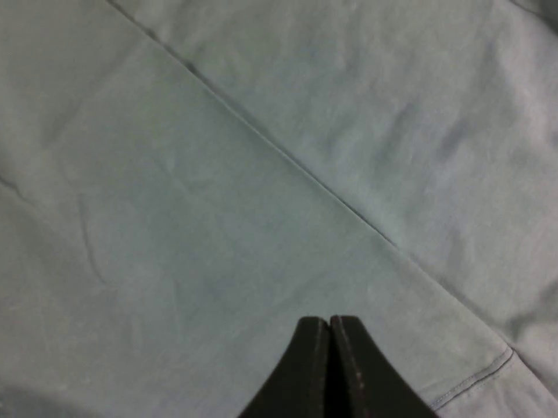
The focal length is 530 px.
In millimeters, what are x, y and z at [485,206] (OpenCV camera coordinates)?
(112, -1, 281)

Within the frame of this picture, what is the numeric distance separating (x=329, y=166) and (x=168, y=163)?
0.083m

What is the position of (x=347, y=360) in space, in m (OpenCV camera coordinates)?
(0.012, 0.027, 0.092)

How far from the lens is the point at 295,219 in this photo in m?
0.275

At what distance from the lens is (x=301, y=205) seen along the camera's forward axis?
276 mm

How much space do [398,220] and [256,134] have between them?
0.088 meters

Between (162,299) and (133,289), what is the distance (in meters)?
0.015

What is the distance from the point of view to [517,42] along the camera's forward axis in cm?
28.2

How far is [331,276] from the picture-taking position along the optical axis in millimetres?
274

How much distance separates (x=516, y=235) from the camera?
28.0 cm

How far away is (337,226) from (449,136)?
7.8 cm

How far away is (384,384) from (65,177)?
0.227 m

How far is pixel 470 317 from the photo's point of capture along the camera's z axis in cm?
27.6

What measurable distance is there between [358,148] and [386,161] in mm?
17

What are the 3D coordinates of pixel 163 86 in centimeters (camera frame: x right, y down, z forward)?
(-5.9, -6.2, 27.5)

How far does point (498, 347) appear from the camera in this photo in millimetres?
274

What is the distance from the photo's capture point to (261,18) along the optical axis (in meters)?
0.277

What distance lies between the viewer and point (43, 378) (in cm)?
26.7
